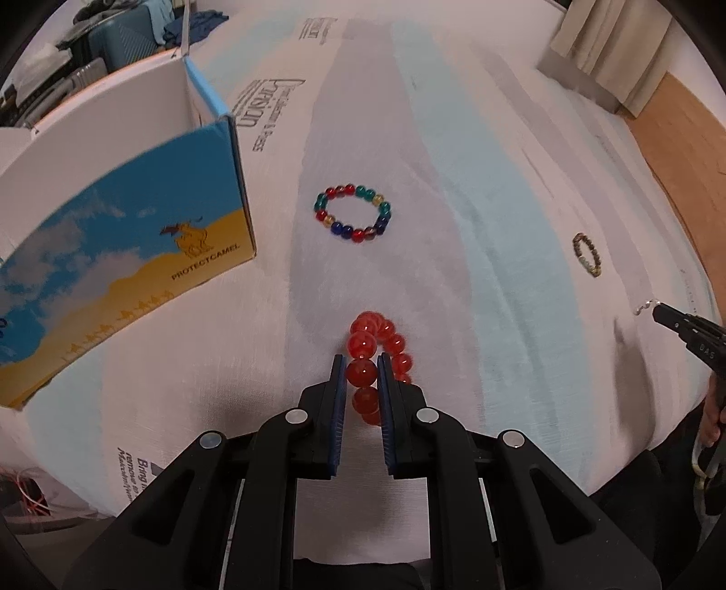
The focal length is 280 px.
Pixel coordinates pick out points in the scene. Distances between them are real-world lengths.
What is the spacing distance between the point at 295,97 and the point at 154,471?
0.479 m

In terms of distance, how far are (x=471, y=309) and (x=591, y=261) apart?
22.7cm

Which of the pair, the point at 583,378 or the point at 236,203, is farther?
the point at 583,378

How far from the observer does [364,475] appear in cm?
15.5

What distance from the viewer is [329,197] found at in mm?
237

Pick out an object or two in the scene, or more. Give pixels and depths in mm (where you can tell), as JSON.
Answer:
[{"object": "red bead bracelet", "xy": [379, 349]}, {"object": "open box", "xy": [127, 236], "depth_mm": 111}, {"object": "striped cloth", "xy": [453, 226], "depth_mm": 249}]

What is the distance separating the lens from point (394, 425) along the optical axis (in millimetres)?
75

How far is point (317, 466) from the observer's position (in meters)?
0.062

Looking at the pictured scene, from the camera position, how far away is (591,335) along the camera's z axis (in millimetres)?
227

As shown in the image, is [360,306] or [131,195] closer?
[131,195]

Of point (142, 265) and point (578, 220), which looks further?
point (578, 220)

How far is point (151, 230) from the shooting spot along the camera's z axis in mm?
122

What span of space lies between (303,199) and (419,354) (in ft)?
0.537

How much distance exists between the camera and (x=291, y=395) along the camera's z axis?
16.8 cm

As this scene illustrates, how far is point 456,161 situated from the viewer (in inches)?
12.01

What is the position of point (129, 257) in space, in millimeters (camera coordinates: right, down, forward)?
(-137, -24, 123)

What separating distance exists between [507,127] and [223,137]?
532mm

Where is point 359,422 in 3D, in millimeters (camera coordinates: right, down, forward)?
(0, 81, 168)
